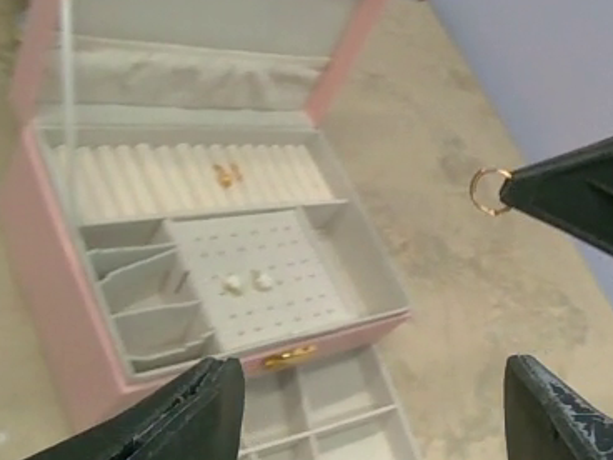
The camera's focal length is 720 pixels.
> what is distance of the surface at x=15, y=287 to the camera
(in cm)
46.8 cm
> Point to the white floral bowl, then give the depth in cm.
No white floral bowl in this image
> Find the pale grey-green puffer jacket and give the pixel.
Pale grey-green puffer jacket not found
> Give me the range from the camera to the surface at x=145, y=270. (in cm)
43.6 cm
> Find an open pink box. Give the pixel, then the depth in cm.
x=34, y=232, 43.9 cm
